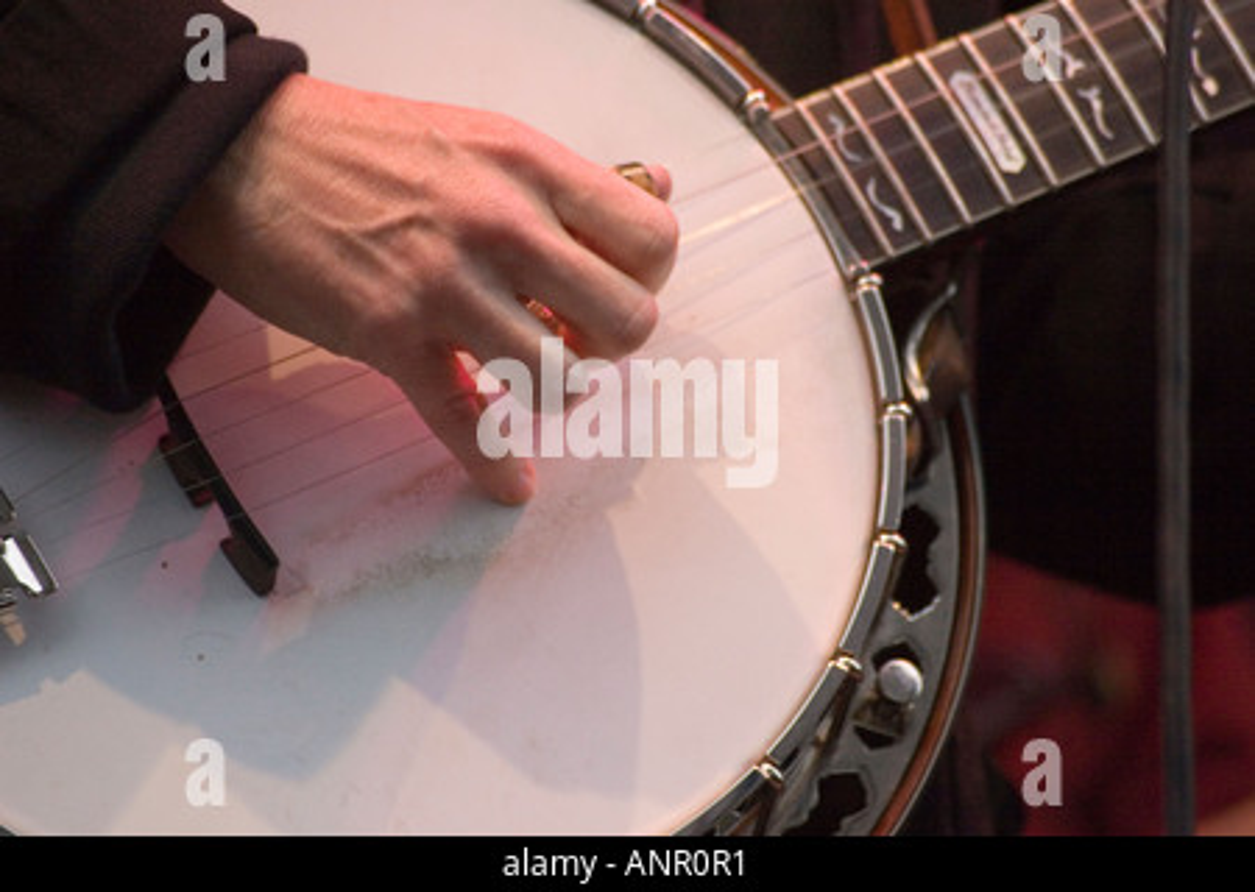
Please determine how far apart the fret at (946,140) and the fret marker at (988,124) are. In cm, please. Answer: The Euclidean distance from the fret at (946,140) to the fret marker at (988,124) measures 1.3 centimeters.
